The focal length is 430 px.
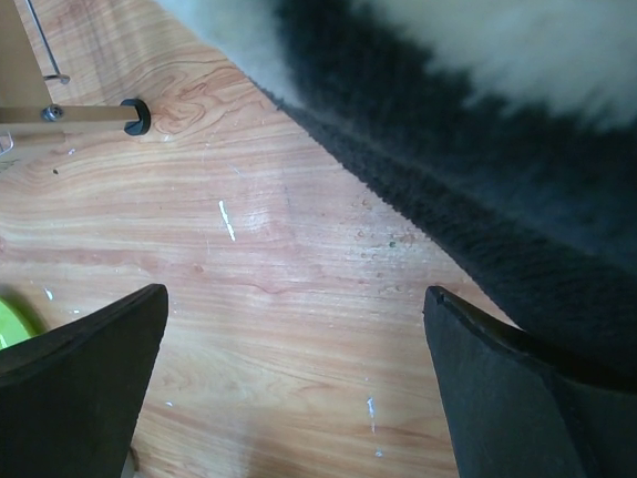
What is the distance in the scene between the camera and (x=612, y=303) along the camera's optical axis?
0.223ft

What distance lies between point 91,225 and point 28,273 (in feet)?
0.442

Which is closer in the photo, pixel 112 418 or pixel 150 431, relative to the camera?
pixel 112 418

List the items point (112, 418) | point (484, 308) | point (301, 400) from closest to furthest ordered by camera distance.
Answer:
1. point (112, 418)
2. point (484, 308)
3. point (301, 400)

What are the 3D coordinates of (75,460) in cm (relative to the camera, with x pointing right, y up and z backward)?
(-5.3, -4.8, -9.2)

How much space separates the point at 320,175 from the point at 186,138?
97 millimetres

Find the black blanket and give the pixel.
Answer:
(494, 197)

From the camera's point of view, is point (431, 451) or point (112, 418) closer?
point (112, 418)

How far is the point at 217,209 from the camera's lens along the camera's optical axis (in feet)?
0.892

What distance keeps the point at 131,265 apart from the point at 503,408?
0.305 metres

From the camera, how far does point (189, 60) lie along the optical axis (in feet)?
0.819

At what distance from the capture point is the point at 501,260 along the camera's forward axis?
78 mm

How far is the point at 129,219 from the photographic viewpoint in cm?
31.8

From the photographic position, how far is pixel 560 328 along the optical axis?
0.081 m

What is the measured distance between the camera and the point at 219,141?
256 mm

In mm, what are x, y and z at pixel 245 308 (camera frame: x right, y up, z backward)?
(-48, -46, -284)

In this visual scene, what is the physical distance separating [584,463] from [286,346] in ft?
0.734

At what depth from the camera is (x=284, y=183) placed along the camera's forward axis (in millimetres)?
242
